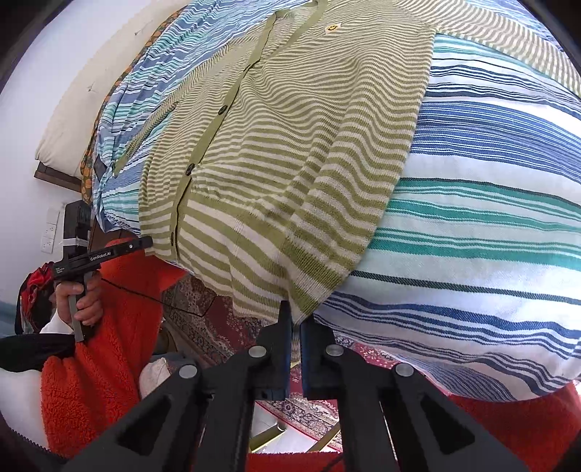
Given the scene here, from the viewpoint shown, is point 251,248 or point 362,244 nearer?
point 362,244

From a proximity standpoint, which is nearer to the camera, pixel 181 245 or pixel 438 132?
pixel 438 132

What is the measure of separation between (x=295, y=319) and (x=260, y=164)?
0.111 meters

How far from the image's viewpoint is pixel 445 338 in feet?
0.282

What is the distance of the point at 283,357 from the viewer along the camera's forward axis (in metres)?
0.081

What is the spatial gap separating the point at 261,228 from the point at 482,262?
121mm

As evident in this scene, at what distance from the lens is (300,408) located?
59.8cm

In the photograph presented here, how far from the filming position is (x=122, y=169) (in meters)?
0.516

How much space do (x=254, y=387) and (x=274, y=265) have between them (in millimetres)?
69

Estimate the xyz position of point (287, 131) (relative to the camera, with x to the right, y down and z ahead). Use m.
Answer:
(-0.004, -0.088, 0.152)

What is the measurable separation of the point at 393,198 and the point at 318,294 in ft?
0.210

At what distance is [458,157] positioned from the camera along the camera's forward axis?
92 mm

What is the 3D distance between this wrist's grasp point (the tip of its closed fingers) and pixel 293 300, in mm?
14

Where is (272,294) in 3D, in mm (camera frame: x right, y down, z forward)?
(-12, 27, 130)

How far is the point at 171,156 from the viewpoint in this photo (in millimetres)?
264

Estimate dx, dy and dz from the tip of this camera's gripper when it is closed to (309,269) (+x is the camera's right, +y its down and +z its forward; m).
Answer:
(0.007, -0.026, -0.015)

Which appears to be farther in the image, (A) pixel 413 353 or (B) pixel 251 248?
(B) pixel 251 248

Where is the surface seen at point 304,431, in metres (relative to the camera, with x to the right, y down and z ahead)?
(0.038, 0.621, 0.573)

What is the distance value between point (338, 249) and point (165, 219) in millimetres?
228

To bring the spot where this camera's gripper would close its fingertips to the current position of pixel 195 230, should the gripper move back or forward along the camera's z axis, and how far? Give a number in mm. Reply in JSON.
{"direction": "forward", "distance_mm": 60}

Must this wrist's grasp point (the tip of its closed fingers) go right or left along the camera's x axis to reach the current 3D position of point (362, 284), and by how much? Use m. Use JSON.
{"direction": "right", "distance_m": 0.034}

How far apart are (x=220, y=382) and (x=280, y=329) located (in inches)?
1.58

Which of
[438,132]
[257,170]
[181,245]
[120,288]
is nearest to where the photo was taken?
[438,132]

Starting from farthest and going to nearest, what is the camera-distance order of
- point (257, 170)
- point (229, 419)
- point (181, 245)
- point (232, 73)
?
point (232, 73) > point (181, 245) > point (257, 170) > point (229, 419)

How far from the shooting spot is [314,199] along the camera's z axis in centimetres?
11.3

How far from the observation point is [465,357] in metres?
0.081

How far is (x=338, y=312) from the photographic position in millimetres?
122
